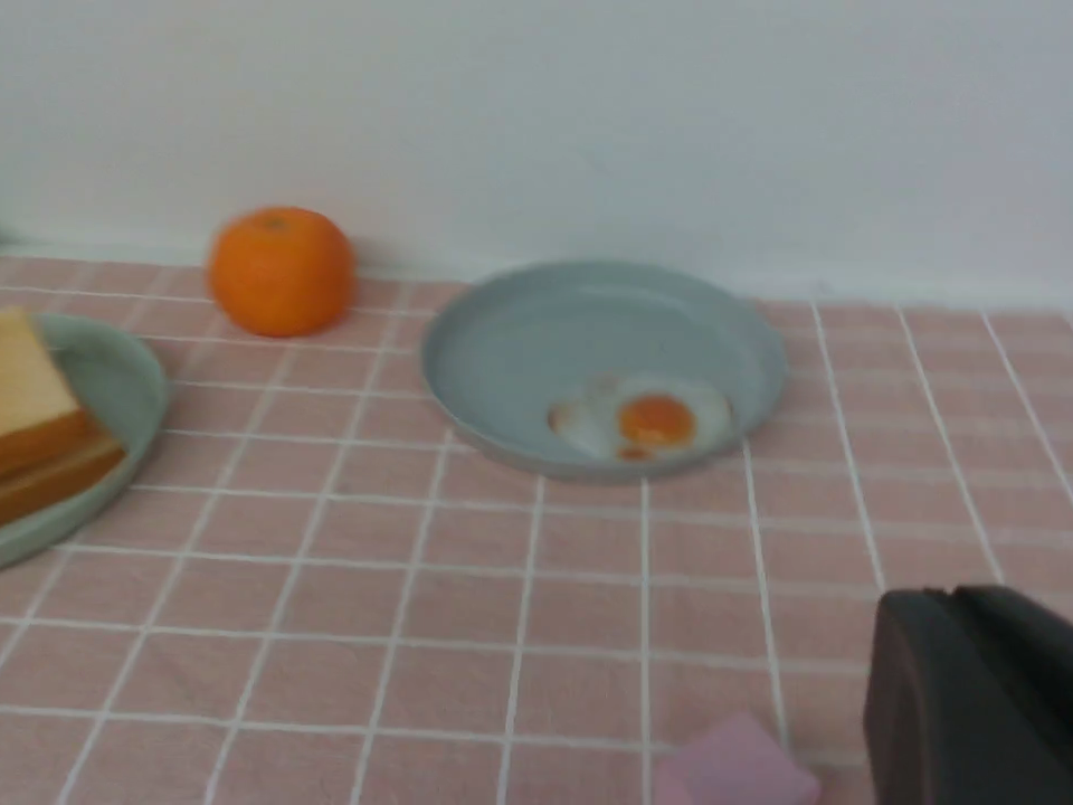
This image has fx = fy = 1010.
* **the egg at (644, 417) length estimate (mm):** 89
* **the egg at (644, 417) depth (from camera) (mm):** 486
